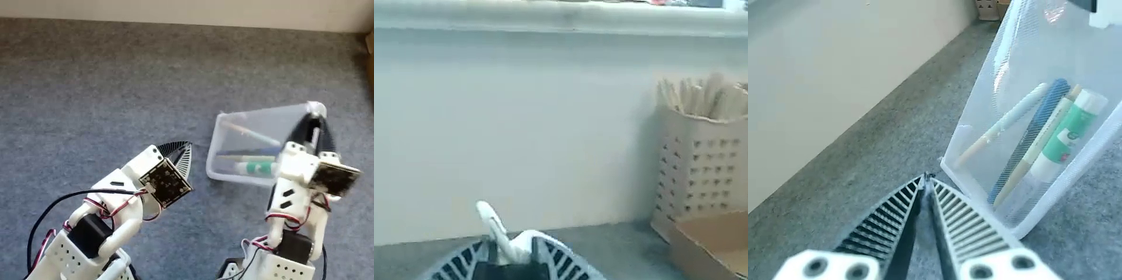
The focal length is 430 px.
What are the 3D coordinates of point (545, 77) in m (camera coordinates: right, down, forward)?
(-0.020, -0.083, 0.571)

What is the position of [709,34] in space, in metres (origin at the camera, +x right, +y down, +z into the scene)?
(0.203, -0.144, 0.609)

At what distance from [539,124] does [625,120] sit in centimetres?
12.9

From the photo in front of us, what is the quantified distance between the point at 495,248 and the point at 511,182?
471 millimetres

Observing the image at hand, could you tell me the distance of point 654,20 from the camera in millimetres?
572

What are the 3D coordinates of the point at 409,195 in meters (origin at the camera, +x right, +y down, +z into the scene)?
(-0.200, 0.073, 0.552)

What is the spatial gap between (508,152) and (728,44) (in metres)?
0.358

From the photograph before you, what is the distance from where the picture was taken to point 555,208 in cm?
62.7

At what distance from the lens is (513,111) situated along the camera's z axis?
0.568 metres

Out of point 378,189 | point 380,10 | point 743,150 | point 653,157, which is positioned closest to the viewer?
point 380,10

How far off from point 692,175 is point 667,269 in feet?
0.425

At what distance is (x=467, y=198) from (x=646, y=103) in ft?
0.949

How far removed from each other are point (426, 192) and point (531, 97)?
7.44 inches

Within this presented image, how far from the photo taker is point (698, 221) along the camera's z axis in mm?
562

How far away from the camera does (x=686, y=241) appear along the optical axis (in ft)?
1.737

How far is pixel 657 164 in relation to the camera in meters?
0.659

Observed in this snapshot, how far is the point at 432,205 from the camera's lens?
1.855ft

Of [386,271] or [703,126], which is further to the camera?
[703,126]

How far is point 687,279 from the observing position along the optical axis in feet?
1.706

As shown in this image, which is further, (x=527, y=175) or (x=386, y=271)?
(x=527, y=175)

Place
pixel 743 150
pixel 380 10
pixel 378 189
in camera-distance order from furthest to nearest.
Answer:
1. pixel 743 150
2. pixel 378 189
3. pixel 380 10

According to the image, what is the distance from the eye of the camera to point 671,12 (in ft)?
1.868

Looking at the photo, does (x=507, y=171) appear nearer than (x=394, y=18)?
No
